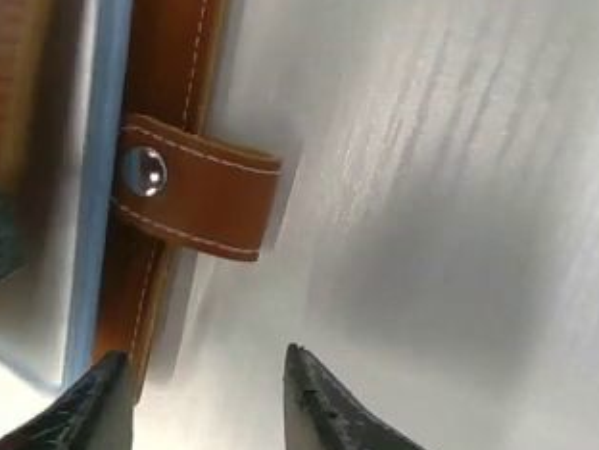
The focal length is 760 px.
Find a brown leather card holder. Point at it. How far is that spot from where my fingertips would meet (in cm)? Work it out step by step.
Where the fingertips would meet: pixel (209, 366), depth: about 14.9 cm
Brown leather card holder: pixel (196, 191), depth: about 14.7 cm
Forward = object depth - fingertip depth = 14.7 - 14.9 = -0.2 cm
Right of the fingertips: about -0.2 cm
Down from the fingertips: about -3.4 cm
Straight-line distance = sqrt(forward^2 + right^2 + down^2) = sqrt((-0.2)^2 + (-0.2)^2 + (-3.4)^2) = 3.4 cm
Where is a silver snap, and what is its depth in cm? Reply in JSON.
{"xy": [144, 172], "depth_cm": 15.1}
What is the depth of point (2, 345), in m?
0.161
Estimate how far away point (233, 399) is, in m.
0.170
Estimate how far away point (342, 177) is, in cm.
15.0
